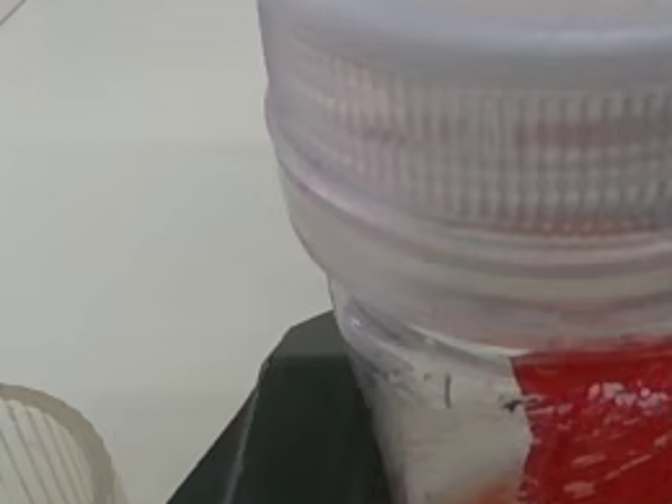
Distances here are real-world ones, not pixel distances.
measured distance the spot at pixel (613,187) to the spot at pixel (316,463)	3 cm
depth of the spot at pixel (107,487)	17 cm
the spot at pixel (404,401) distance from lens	7 cm
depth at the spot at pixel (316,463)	7 cm
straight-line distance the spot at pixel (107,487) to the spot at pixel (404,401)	11 cm
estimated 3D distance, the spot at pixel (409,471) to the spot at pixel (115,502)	10 cm
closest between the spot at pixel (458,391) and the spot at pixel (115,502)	the spot at pixel (458,391)
